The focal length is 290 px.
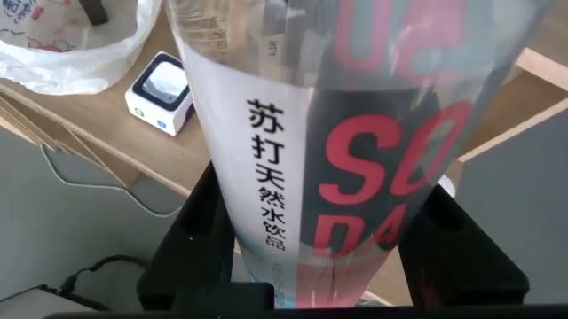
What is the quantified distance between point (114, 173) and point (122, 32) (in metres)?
0.642

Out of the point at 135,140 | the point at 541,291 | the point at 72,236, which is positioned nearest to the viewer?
the point at 135,140

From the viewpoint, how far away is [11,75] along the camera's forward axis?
391 millimetres

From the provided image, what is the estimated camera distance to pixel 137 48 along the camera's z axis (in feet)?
1.836

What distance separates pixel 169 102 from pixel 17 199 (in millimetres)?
928

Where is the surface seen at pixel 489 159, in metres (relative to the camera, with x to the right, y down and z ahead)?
(1.108, 0.000, 1.581)

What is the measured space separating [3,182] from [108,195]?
14.08 inches

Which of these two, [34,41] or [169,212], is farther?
[169,212]

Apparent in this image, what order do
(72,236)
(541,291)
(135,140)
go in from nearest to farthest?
(135,140) < (72,236) < (541,291)

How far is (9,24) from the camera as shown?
0.495m

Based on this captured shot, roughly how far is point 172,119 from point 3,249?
95.3 centimetres

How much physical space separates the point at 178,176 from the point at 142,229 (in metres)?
0.690

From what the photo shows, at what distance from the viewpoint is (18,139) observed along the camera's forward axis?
3.549 feet

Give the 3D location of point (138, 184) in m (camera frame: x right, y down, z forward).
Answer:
(-0.560, 0.098, 1.096)

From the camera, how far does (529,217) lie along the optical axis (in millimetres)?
1512

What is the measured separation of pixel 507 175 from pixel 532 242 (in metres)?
0.355

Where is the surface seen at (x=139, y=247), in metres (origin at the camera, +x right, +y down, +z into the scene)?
(-0.522, 0.318, 1.032)

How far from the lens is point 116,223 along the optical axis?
3.427ft

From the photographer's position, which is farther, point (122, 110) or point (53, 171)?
point (53, 171)

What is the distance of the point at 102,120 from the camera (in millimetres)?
495

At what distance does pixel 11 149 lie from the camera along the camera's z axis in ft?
3.498

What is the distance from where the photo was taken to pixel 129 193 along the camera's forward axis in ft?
3.560

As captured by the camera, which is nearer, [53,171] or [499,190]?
[53,171]
